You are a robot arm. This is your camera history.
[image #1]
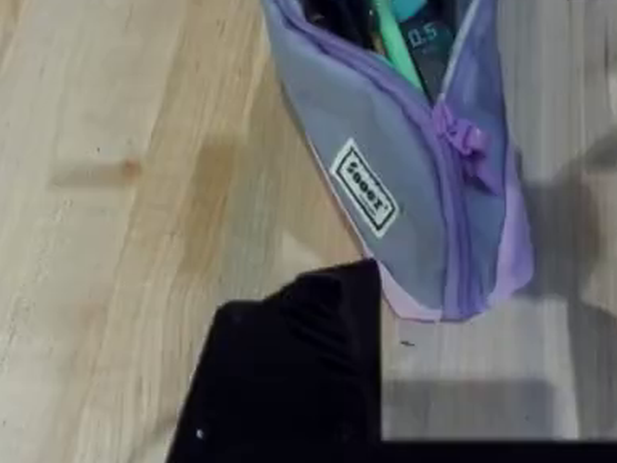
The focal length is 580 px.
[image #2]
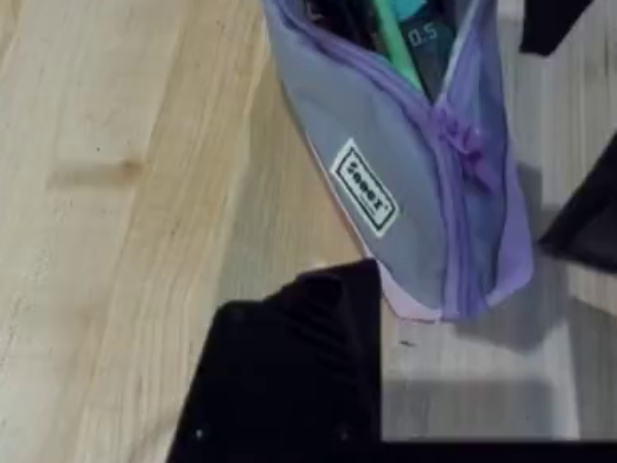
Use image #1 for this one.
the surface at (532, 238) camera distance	28.4 cm
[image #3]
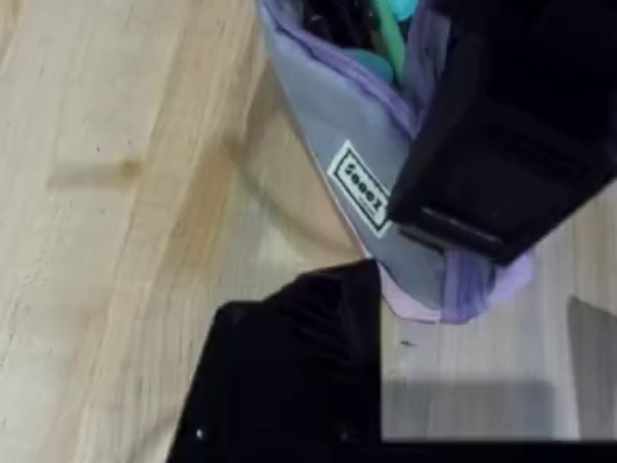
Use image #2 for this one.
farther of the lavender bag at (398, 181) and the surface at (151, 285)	the surface at (151, 285)
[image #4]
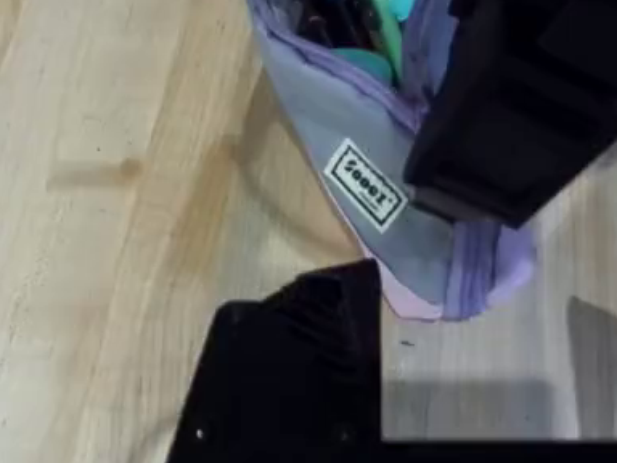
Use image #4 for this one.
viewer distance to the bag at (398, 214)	23.5 cm
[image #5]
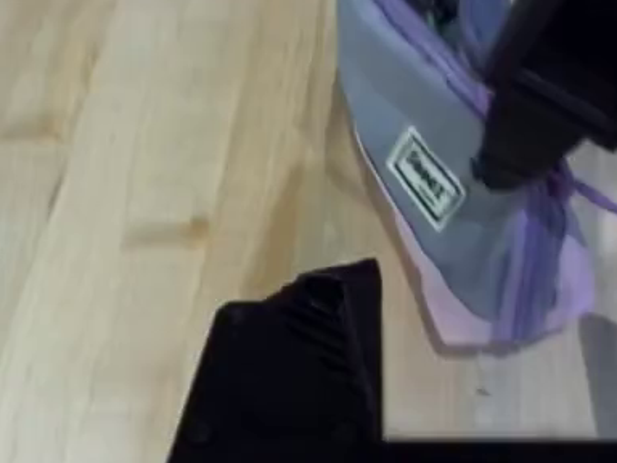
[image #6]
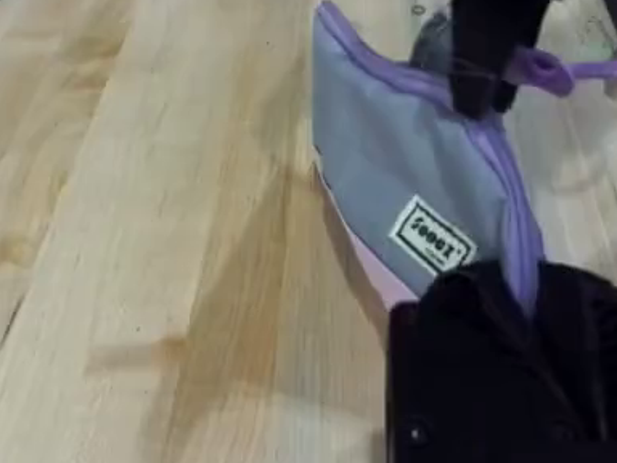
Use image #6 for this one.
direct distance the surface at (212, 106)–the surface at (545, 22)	26.7 cm
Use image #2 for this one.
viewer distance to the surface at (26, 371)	28.3 cm
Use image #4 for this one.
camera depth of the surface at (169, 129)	32.2 cm
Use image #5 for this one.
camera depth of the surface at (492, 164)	17.0 cm
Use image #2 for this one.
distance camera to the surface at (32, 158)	32.1 cm
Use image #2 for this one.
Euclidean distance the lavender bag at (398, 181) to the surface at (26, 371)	19.2 cm
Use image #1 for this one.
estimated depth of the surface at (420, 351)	27.0 cm
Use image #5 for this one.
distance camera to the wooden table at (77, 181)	34.3 cm
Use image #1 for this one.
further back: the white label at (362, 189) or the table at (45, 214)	the table
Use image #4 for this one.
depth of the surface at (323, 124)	24.5 cm
